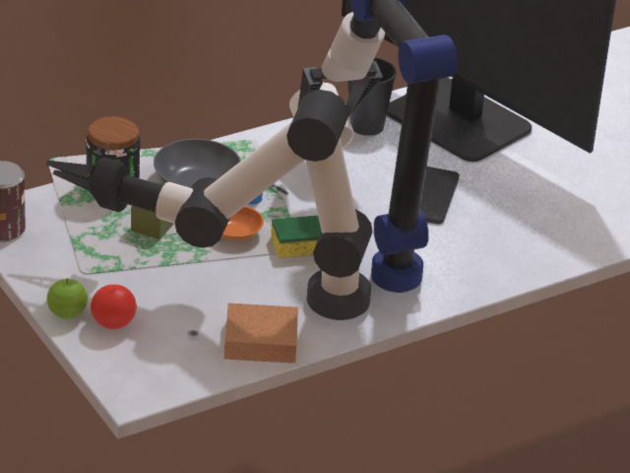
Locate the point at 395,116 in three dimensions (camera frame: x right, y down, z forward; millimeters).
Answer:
(139, -207, 4091)

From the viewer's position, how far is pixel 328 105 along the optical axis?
3.471 metres

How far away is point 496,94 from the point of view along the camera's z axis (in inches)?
157.66

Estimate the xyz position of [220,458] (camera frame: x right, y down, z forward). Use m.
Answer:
(-0.182, 0.430, 4.589)

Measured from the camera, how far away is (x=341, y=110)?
348.7 cm

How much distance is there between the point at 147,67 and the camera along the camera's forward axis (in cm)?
573.4

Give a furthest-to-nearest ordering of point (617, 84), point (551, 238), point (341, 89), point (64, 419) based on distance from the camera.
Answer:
point (341, 89)
point (64, 419)
point (617, 84)
point (551, 238)

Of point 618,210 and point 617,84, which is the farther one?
point 617,84

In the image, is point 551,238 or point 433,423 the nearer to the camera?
point 551,238

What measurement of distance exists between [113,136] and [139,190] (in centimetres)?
23.1

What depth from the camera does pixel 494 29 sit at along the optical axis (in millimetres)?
3947

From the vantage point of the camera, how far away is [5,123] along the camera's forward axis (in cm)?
549.8

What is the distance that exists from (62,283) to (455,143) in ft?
2.642

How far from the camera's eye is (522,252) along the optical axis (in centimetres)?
380.2

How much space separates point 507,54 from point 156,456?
3.781 ft

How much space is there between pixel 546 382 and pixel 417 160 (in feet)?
4.557

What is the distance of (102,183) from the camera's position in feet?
11.721
